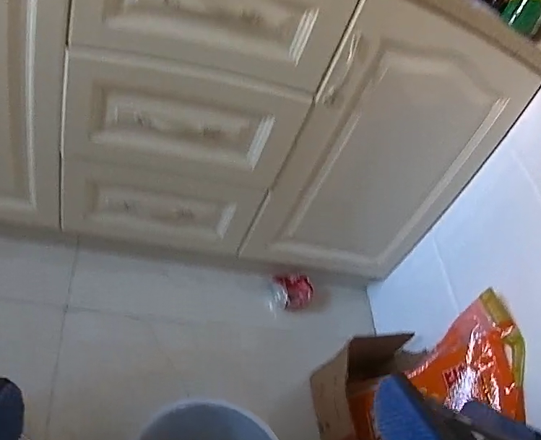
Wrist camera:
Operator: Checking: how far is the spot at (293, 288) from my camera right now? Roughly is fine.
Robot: roughly 43 inches
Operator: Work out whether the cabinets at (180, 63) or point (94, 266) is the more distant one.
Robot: point (94, 266)
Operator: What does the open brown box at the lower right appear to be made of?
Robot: The box appears to be made of cardboard.
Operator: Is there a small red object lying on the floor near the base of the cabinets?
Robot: Yes, there is.
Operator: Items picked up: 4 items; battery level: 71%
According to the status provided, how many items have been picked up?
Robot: 4 items
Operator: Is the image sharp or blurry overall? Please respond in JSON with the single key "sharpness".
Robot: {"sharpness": "blurry"}
